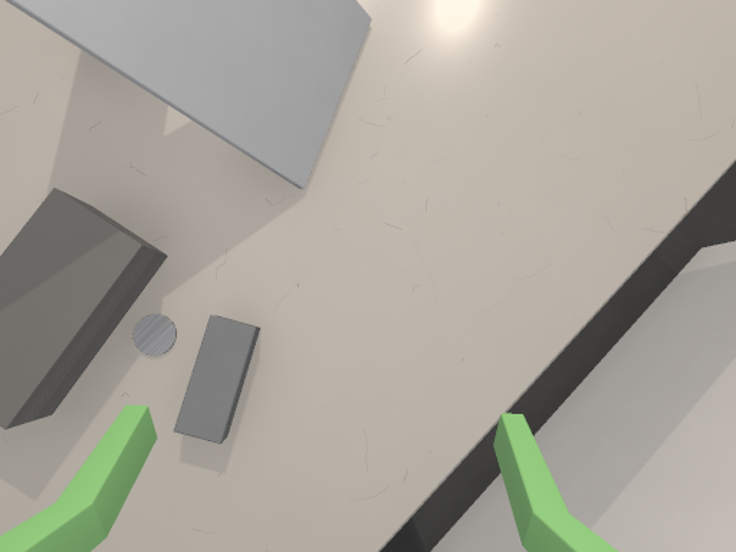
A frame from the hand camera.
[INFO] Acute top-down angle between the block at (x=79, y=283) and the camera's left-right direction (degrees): 57
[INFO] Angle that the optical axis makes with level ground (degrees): 83
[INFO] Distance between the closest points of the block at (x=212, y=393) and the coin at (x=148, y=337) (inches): 0.7
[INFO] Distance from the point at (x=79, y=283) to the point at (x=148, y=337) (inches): 1.9
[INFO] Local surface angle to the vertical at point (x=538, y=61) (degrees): 90
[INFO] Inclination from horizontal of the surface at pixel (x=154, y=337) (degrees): 0
